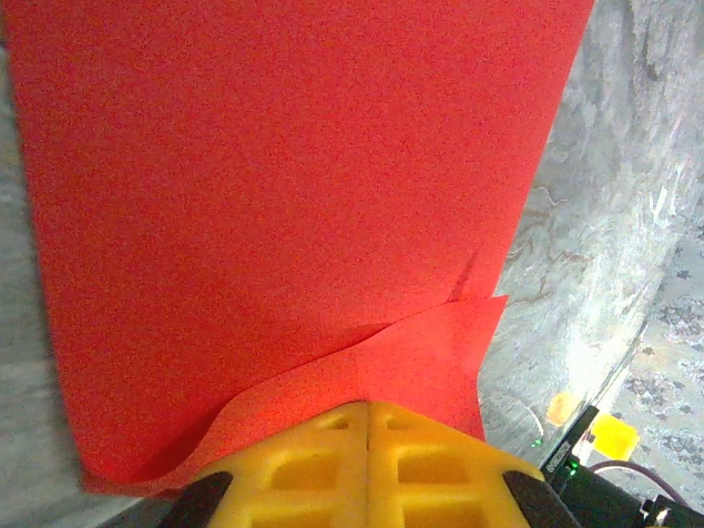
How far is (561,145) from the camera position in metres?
0.120

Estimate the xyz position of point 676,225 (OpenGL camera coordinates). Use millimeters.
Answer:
(299, 35, -391)

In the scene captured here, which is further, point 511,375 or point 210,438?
point 511,375

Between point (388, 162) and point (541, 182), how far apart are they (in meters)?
0.068

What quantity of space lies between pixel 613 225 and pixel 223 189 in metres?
0.208

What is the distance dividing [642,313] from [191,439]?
20.72 inches

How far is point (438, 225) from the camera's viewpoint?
8.7 cm

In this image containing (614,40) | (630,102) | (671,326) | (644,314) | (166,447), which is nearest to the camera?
(166,447)

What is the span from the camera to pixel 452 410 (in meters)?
0.121

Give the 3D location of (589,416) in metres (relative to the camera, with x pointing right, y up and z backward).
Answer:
(0.229, -0.147, -0.413)

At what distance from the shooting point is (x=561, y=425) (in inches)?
13.02

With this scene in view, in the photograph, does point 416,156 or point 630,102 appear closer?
point 416,156

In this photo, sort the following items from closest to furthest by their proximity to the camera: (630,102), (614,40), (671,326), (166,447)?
(166,447) < (614,40) < (630,102) < (671,326)

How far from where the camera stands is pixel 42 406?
45mm

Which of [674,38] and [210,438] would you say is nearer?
[210,438]

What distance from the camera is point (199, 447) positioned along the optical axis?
62mm

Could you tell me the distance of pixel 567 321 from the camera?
0.678ft

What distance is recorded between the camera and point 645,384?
0.594m

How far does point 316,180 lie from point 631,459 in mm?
764

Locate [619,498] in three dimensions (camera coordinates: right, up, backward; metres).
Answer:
(0.211, -0.185, -0.337)

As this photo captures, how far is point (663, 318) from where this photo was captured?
22.07 inches

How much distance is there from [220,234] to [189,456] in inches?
1.29
